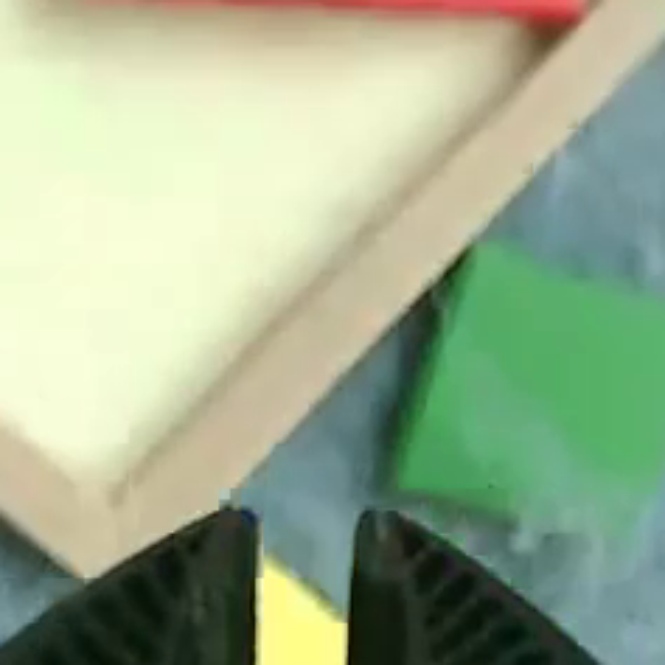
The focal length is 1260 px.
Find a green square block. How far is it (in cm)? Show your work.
Location: (554, 399)
Endpoints: (515, 520), (594, 280)
Size in the image = sqrt((594 - 515)**2 + (520 - 280)**2) = 253 px
True size ~ 3.4 cm
Depth = focal length * true size / size in the image = 1260 * 3.4 / 253 = 16.9 cm
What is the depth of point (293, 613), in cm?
17.1
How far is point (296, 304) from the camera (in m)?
0.16
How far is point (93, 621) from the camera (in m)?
0.10
